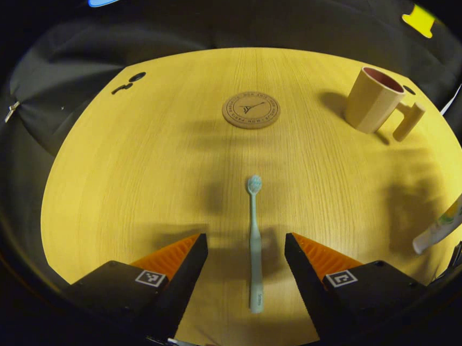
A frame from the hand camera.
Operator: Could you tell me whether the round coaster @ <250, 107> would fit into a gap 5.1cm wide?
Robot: nope
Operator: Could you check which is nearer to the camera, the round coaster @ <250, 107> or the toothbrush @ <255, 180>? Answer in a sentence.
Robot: Between the round coaster @ <250, 107> and the toothbrush @ <255, 180>, the one closer to the camera is the toothbrush.
